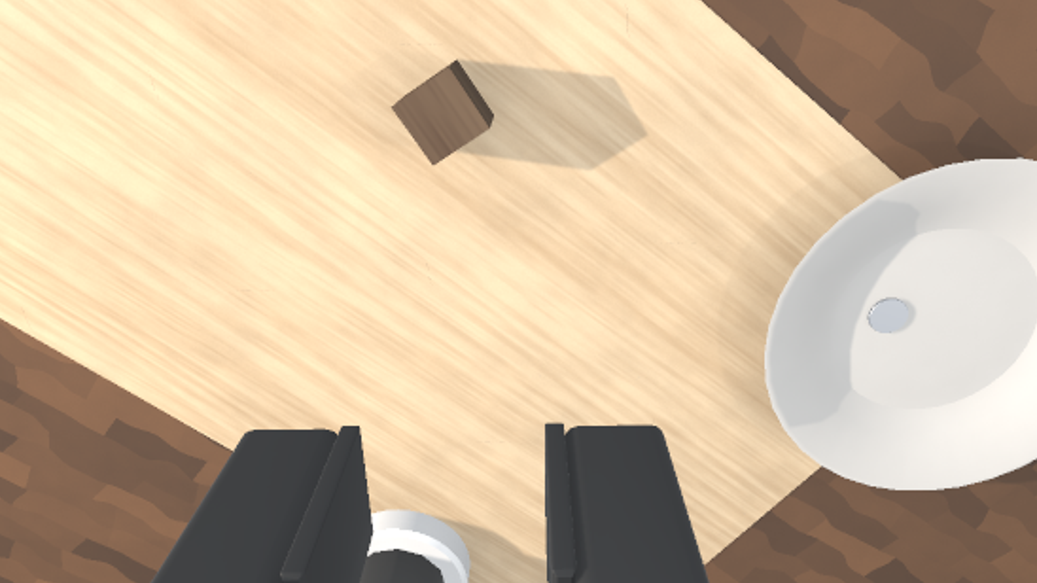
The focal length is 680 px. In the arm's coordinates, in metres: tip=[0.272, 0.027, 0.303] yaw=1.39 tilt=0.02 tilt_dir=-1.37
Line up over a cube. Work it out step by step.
Cube: pixel (443, 112)
Spot straight below the gripper: (517, 108)
Gap right in the picture ≈ -0.032 m
Gap up in the picture ≈ 0.004 m
Picture right, in the arm's axes = (cos(yaw), sin(yaw)) = (cos(1.39), sin(1.39)) = (0.180, 0.984)
Picture up, in the arm's axes = (-sin(yaw), cos(yaw)) = (-0.984, 0.180)
Move = gap right × picture right + gap up × picture up = -0.032 × (0.180, 0.984) + 0.004 × (-0.984, 0.180) = (-0.010, -0.031) m
Goal = tip + move = (0.272, 0.027) + (-0.010, -0.031) = (0.262, -0.004) m
Distance to move = √((-0.010)² + (-0.031)²) = 0.033 m
Lined up before the move (within 0.02 m)? 0.033 ≥ 0.02, so no
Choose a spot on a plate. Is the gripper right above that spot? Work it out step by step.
Plate: pixel (977, 332)
Spot straight below the gripper: (517, 108)
Gap right in the picture ≈ 0.256 m
Gap up in the picture ≈ -0.127 m
Picture right, in the arm's axes = (cos(yaw), sin(yaw)) = (cos(1.39), sin(1.39)) = (0.180, 0.984)
Picture up, in the arm's axes = (-sin(yaw), cos(yaw)) = (-0.984, 0.180)
Move = gap right × picture right + gap up × picture up = 0.256 × (0.180, 0.984) + (-0.127) × (-0.984, 0.180) = (0.171, 0.229) m
Goal = tip + move = (0.272, 0.027) + (0.171, 0.229) = (0.443, 0.256) m
Distance to move = √(0.171² + 0.229²) = 0.286 m
Lined up (within 0.02 m)? 0.286 ≥ 0.02, so no
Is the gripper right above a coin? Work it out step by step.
Coin: pixel (888, 315)
Spot straight below the gripper: (517, 108)
Gap right in the picture ≈ 0.204 m
Gap up in the picture ≈ -0.115 m
Picture right, in the arm's axes = (cos(yaw), sin(yaw)) = (cos(1.39), sin(1.39)) = (0.180, 0.984)
Picture up, in the arm's axes = (-sin(yaw), cos(yaw)) = (-0.984, 0.180)
Move = gap right × picture right + gap up × picture up = 0.204 × (0.180, 0.984) + (-0.115) × (-0.984, 0.180) = (0.150, 0.180) m
Goal = tip + move = (0.272, 0.027) + (0.150, 0.180) = (0.422, 0.207) m
Distance to move = √(0.150² + 0.180²) = 0.234 m
Lined up (within 0.02 m)? 0.234 ≥ 0.02, so no
